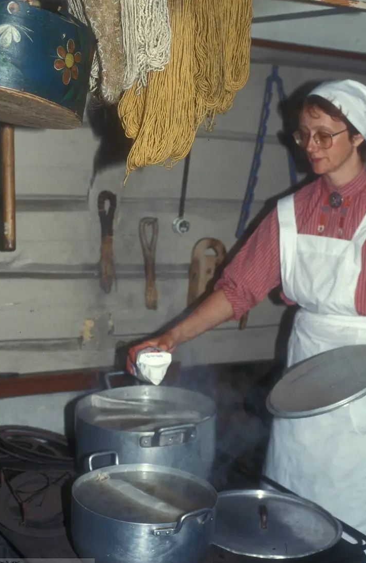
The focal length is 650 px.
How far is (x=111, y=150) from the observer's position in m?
2.33

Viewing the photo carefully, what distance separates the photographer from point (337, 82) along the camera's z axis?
1837mm

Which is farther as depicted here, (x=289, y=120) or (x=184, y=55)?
(x=289, y=120)

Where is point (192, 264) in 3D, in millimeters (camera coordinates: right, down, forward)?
(39, -69, 2584)

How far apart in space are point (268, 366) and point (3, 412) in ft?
3.67

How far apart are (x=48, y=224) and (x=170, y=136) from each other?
1.03 metres

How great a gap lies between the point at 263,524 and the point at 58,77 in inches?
41.4

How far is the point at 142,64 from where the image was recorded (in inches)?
51.7

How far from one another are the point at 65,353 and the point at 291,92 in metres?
1.34

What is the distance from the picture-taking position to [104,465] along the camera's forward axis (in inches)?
63.4

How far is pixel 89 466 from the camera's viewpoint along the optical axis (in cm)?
147

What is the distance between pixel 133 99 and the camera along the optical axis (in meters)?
1.41

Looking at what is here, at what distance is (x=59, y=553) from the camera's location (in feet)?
4.69

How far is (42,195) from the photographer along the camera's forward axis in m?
2.26

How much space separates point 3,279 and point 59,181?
1.29ft

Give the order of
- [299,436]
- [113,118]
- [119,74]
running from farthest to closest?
[113,118] > [299,436] > [119,74]

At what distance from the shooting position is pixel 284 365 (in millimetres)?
2782

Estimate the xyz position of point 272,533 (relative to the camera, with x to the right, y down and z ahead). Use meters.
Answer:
(0.20, 0.57, 1.48)

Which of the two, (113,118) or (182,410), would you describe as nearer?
(182,410)

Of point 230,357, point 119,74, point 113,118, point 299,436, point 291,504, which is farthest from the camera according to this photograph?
point 230,357

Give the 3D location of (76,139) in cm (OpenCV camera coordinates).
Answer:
(-37, -49, 226)

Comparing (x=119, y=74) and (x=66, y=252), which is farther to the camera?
(x=66, y=252)

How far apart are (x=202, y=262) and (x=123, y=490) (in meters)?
1.29
